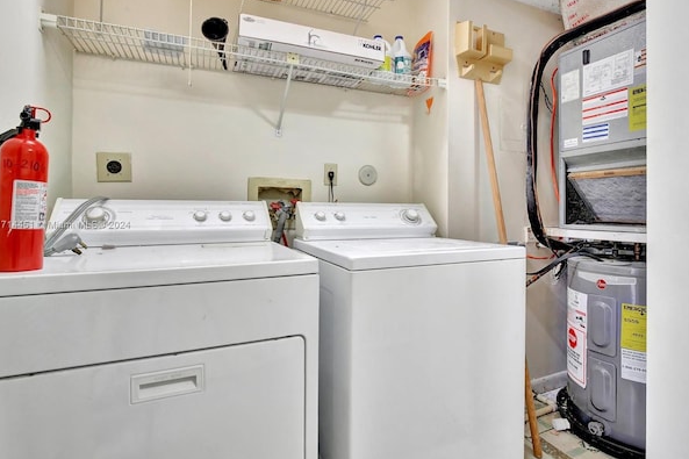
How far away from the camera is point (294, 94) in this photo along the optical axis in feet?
6.54

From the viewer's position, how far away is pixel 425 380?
1208 millimetres

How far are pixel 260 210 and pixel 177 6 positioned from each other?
1090 millimetres

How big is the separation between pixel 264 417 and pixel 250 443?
75mm

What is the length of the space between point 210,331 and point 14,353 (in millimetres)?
400

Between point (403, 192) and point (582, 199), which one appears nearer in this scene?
point (582, 199)

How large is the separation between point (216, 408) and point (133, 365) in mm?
239

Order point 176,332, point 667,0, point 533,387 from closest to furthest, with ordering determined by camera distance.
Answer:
point 176,332, point 667,0, point 533,387

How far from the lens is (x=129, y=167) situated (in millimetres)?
1720

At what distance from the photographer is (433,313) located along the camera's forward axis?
1.21m

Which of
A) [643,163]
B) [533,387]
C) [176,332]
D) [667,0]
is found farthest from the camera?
[533,387]

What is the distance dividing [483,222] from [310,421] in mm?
1451

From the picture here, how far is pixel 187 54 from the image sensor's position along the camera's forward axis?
5.67 feet

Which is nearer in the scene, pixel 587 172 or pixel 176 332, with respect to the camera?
pixel 176 332

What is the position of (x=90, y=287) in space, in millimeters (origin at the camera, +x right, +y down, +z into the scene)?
(-592, 135, 863)

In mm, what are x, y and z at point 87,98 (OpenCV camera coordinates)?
(-1156, -594, 1661)

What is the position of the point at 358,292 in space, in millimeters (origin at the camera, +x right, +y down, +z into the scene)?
(44, 190, 1105)

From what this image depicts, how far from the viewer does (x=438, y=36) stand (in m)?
2.00

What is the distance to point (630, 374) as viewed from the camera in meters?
1.56

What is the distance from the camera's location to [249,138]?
192 centimetres

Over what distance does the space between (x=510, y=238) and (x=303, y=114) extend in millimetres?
1394

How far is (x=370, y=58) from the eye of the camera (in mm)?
1712

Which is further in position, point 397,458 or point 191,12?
point 191,12
